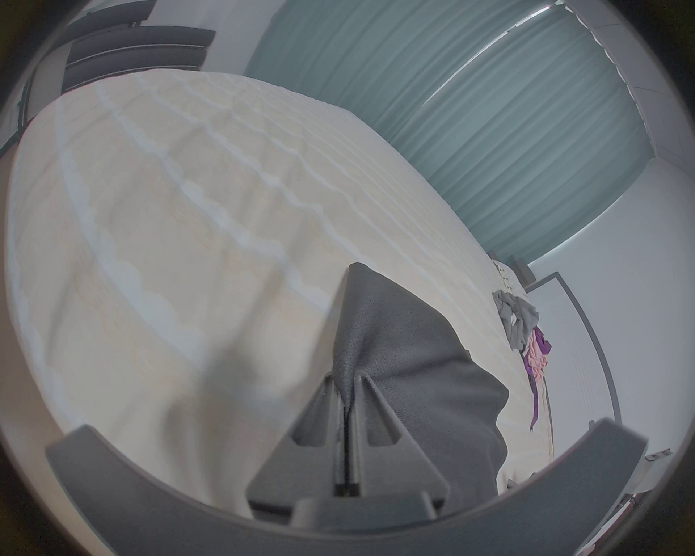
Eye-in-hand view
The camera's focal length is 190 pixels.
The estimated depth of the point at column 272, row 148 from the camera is 7.8 inches.
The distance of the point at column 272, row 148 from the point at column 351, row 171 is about 6.1 inches.
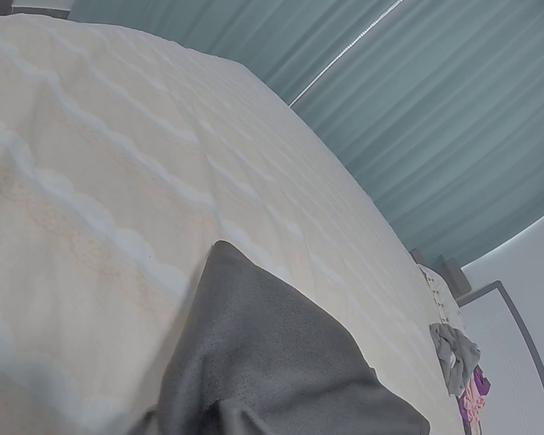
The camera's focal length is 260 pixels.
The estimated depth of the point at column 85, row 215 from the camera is 4.0 inches.
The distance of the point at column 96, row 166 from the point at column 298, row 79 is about 60.7 inches.
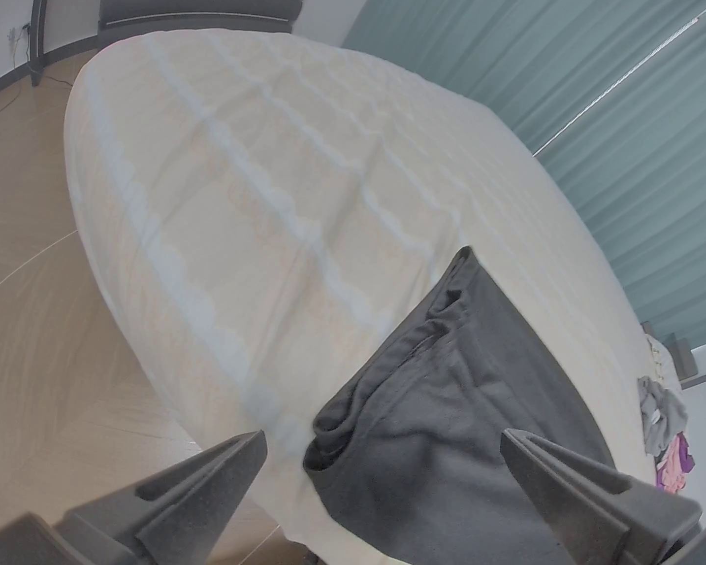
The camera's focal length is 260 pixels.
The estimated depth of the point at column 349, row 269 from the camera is 6.5 inches.
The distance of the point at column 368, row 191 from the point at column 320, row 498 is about 8.4 inches.
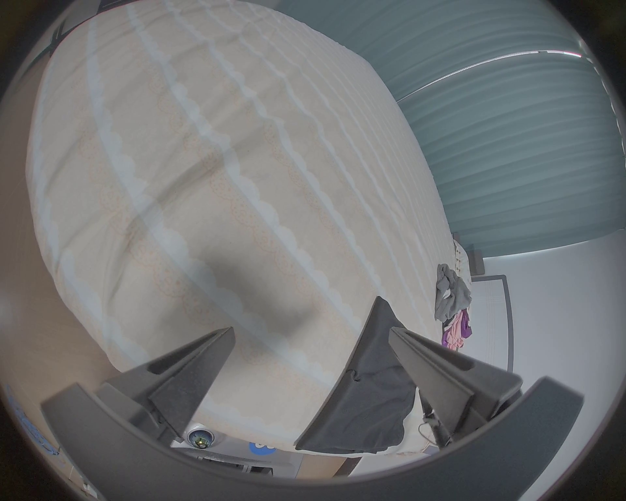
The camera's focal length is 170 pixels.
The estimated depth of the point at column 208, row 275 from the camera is 4.4 inches.
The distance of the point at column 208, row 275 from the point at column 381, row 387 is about 11.5 inches.
